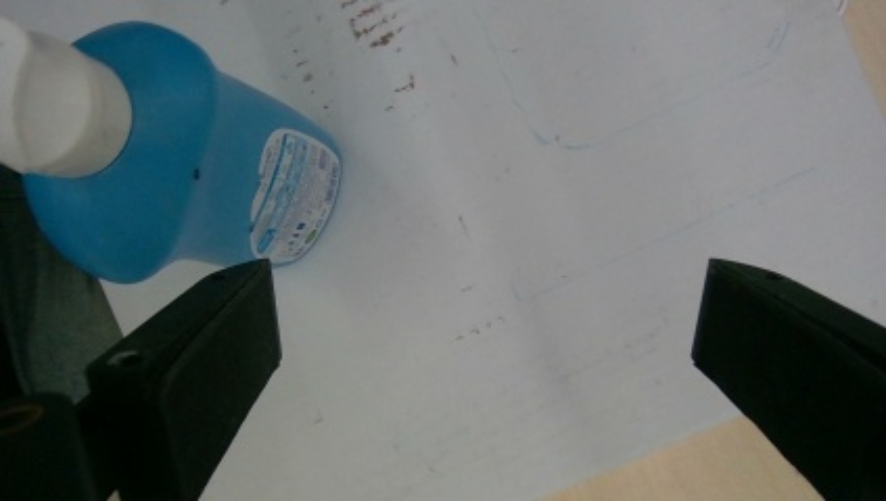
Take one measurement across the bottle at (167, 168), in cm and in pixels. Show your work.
Real span ~ 7.5 cm
Endpoints: (165, 263), (172, 31)
Apparent span = sqrt((172 - 165)**2 + (263 - 31)**2) = 232 px
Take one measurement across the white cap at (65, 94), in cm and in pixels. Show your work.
Real span ~ 3.4 cm
Endpoints: (65, 44), (65, 176)
Apparent span = 176 - 44 = 132 px
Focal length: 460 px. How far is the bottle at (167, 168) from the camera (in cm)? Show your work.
Distance from the camera = focal length * real span / apparent span = 460 * 7.5 / 232 = 14.9 cm
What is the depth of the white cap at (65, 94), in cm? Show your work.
Distance from the camera = focal length * real span / apparent span = 460 * 3.4 / 132 = 11.8 cm
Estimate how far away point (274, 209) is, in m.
0.212
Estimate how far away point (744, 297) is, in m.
0.082
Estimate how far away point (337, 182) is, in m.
0.283
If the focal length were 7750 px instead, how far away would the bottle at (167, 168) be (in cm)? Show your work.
Distance from the camera = focal length * real span / apparent span = 7750 * 7.5 / 232 = 250.5 cm
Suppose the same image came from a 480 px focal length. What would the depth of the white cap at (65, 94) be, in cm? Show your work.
Distance from the camera = focal length * real span / apparent span = 480 * 3.4 / 132 = 12.4 cm
